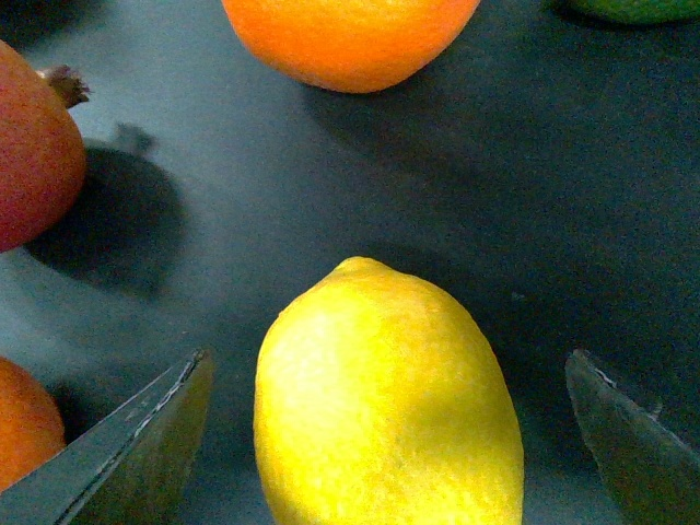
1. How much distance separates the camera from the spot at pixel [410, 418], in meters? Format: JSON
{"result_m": 0.084}
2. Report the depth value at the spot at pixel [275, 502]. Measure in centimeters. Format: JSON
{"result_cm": 8.9}
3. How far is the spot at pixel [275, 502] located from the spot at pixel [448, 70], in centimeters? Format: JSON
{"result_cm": 15.9}
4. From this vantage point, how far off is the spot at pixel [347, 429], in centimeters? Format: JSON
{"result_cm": 8.4}
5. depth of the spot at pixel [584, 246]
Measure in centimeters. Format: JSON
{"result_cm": 14.6}
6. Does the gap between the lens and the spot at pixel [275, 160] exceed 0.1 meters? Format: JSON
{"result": true}
